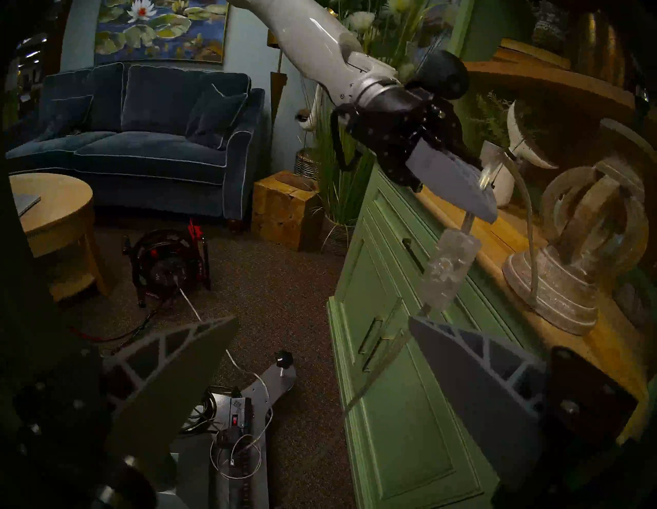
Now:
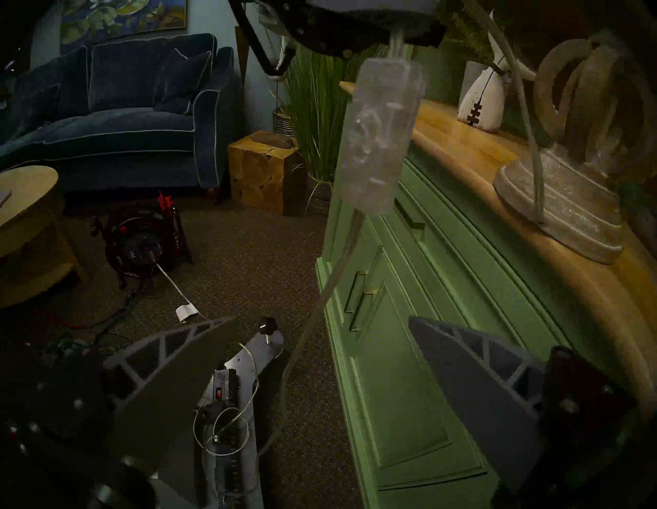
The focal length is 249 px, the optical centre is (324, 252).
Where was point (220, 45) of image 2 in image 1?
[253, 86]
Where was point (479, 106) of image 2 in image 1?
[493, 185]
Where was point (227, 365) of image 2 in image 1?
[243, 394]
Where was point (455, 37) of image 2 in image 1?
[476, 116]
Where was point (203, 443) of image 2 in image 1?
[218, 465]
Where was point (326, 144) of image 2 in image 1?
[346, 191]
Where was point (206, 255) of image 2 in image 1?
[225, 284]
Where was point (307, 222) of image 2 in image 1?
[320, 260]
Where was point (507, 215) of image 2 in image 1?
[511, 296]
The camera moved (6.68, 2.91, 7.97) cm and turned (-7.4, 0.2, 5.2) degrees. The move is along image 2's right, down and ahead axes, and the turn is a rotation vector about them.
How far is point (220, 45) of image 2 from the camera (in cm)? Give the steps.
In image 1: (253, 86)
Lens distortion: too large to triangulate
Depth ≈ 158.6 cm
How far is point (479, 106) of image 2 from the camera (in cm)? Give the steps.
In image 1: (493, 185)
Lens distortion: too large to triangulate
Depth ≈ 43.2 cm
